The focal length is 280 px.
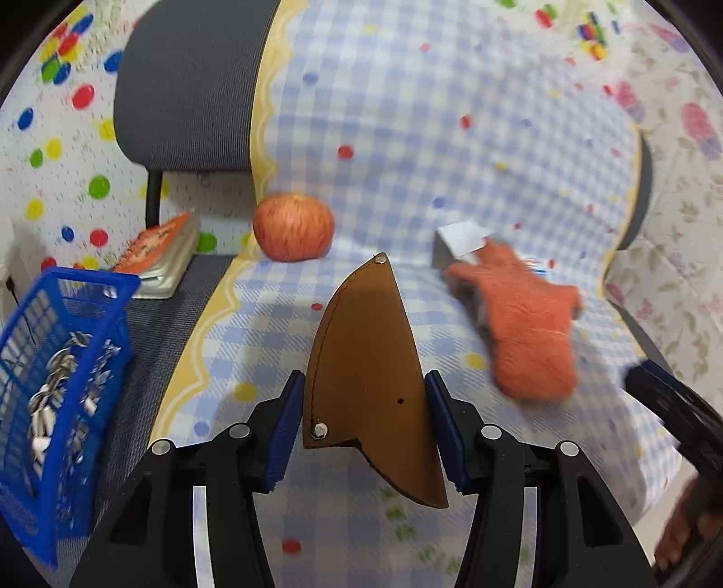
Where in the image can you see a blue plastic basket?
(59, 362)

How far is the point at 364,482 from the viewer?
0.408ft

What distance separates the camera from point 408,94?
0.204 m

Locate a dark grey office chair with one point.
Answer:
(190,91)

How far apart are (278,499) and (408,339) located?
0.346ft

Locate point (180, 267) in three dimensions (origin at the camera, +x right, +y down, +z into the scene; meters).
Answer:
(-0.166, -0.037, 0.212)

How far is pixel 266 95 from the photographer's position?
0.629 ft

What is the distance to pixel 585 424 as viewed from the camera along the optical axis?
157 mm

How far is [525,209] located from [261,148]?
321 mm

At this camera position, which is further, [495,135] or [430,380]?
[495,135]

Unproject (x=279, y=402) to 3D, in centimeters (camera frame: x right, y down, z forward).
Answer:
(-3.0, 3.4, 9.4)

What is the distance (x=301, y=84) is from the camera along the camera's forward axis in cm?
19.0

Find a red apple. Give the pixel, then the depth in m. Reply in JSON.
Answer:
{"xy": [293, 233], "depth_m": 0.243}

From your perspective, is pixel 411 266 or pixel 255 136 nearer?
pixel 255 136

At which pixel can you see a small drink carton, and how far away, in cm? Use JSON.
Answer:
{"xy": [457, 240], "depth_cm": 28.7}

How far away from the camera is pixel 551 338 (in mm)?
177

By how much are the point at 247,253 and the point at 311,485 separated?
22.9 cm

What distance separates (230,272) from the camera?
0.789ft

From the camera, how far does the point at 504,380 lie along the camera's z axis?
0.161 metres

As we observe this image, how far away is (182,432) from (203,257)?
0.621ft

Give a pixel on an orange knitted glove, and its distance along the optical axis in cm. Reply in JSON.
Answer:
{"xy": [529, 326], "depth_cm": 18.5}

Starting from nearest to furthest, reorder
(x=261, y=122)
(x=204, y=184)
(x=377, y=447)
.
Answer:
(x=377, y=447) < (x=261, y=122) < (x=204, y=184)
